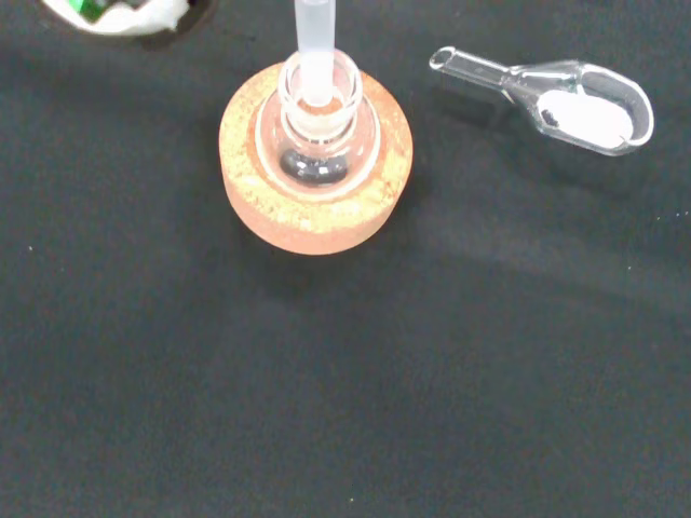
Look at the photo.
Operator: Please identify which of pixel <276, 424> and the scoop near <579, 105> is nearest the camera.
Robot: pixel <276, 424>
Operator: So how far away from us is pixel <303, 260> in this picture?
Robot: 28.1 cm
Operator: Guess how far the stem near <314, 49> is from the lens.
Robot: 21.1 cm
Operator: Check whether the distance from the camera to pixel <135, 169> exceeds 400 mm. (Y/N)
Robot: N
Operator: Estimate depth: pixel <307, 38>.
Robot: 20.8 cm
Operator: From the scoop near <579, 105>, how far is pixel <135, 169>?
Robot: 20.4 cm
